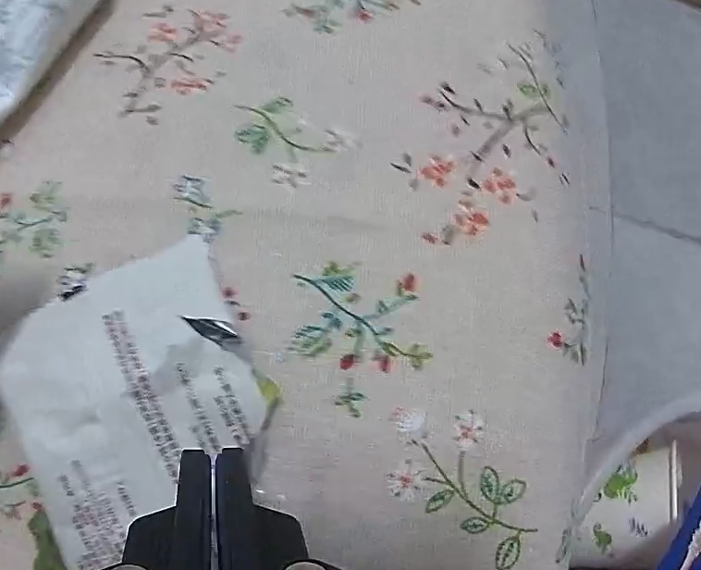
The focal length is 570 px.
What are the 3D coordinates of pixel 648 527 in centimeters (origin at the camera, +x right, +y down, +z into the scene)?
(15.5, 11.2, 23.6)

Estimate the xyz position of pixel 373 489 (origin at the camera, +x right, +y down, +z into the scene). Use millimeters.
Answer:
(7, 53, 142)

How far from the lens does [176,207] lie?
0.168 metres

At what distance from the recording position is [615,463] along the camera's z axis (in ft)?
0.718

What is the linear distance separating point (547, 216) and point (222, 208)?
0.099m

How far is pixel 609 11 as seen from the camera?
51.7cm

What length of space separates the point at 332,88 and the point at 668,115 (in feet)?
1.480

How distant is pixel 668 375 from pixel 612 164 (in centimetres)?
18.1

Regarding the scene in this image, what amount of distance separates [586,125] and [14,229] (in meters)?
0.466

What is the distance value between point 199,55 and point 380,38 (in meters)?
0.064

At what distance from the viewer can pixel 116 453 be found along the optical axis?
0.142 m

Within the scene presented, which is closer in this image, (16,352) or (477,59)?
(16,352)

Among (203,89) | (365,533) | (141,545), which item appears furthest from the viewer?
(203,89)

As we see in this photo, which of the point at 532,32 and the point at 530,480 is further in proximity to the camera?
the point at 532,32

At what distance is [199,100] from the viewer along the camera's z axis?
179 mm

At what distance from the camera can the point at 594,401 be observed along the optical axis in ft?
1.325

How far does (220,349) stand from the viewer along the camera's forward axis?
0.500ft

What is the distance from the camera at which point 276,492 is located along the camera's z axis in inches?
5.61

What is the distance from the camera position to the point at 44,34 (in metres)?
0.172

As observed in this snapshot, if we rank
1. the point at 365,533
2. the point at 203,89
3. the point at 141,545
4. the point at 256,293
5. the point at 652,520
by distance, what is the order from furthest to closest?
the point at 652,520 > the point at 203,89 > the point at 256,293 > the point at 365,533 > the point at 141,545

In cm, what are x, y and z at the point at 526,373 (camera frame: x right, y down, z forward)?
(5.0, 2.3, 15.2)

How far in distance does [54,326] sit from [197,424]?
0.056 m

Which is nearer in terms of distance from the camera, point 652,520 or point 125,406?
point 125,406
